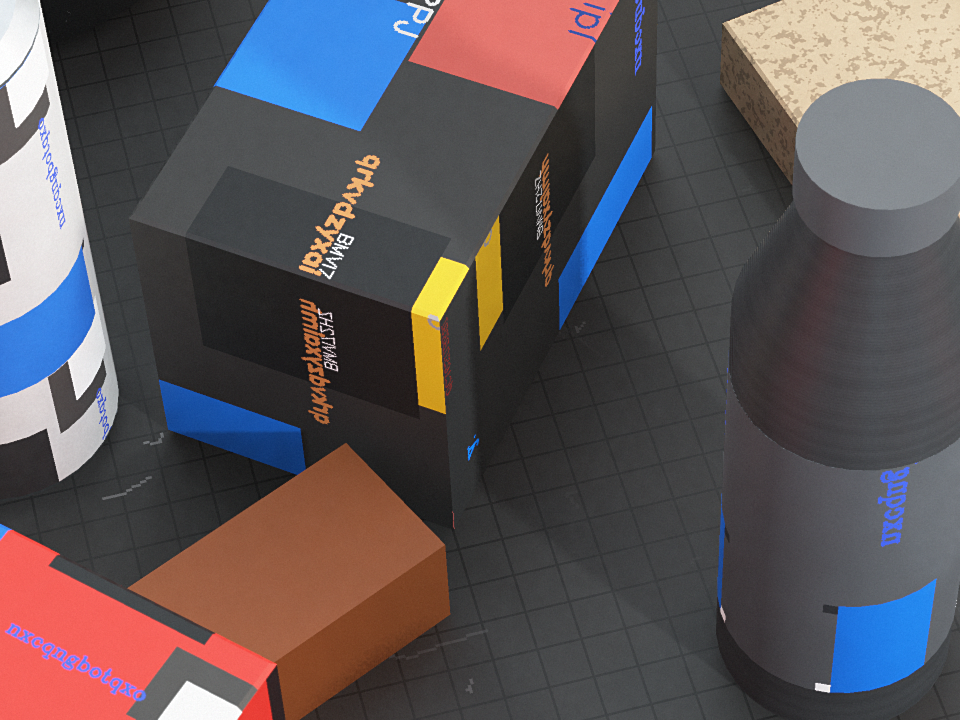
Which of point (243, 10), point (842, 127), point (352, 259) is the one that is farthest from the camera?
point (243, 10)

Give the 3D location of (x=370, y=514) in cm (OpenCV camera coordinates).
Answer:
(-2.3, 3.2, 68.1)

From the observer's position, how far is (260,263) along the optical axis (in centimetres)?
66.1

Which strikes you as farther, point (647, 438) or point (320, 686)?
point (647, 438)

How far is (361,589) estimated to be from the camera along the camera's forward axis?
670 millimetres

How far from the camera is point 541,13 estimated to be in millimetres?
698

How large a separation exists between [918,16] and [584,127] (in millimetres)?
104

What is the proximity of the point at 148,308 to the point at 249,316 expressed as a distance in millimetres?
27

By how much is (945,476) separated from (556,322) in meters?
0.145

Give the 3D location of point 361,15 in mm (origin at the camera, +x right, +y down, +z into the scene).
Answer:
(-25, -74, 699)

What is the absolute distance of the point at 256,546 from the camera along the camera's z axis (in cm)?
67.7

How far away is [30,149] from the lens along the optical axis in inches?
25.14

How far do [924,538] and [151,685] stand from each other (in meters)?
0.189

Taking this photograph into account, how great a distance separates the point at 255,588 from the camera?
0.671m

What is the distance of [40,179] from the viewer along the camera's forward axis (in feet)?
2.123

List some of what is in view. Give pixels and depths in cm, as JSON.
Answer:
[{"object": "box", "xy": [391, 227], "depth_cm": 66.4}]

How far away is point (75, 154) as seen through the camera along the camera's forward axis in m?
0.779

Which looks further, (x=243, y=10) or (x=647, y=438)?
(x=243, y=10)
